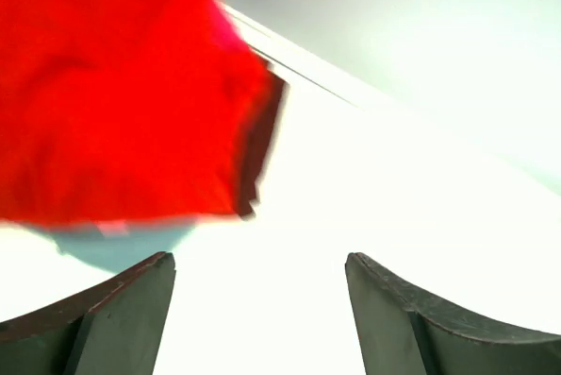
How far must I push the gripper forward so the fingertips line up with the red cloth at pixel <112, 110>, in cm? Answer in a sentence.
Moving straight along its axis, the tool tip reaches the level of the red cloth at pixel <112, 110> after 14.1 cm.

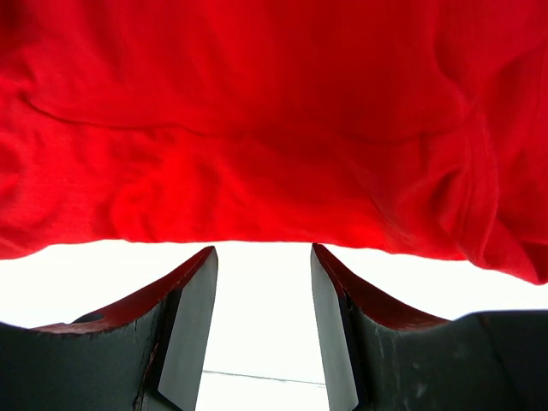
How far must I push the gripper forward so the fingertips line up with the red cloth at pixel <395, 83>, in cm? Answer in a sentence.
Moving straight along its axis, the tool tip reaches the level of the red cloth at pixel <395, 83> after 3.1 cm.

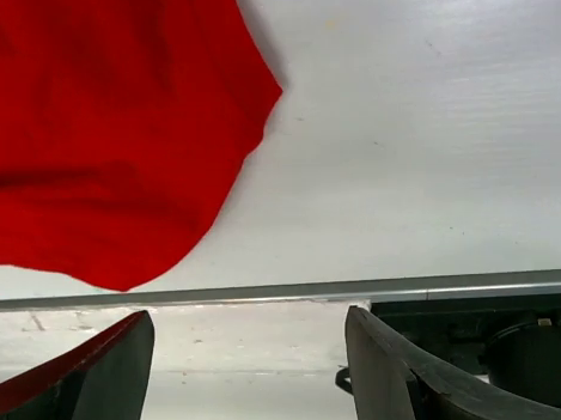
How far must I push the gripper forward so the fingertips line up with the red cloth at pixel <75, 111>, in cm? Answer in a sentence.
Moving straight along its axis, the tool tip reaches the level of the red cloth at pixel <75, 111> after 10.2 cm.

